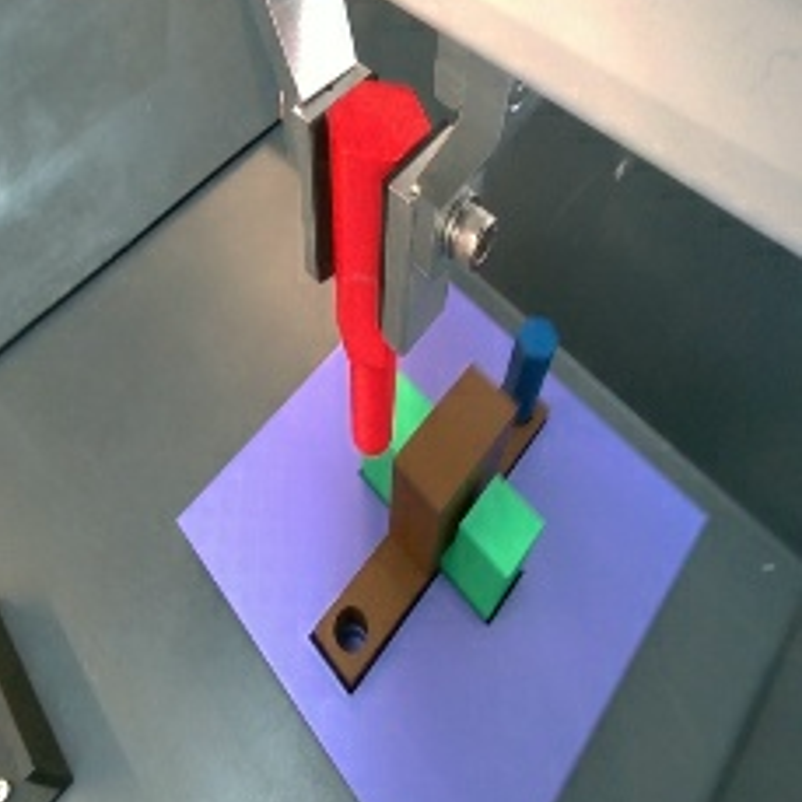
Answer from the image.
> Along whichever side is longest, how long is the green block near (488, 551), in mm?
56 mm
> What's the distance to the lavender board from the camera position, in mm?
283 mm
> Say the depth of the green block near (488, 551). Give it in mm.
265 mm
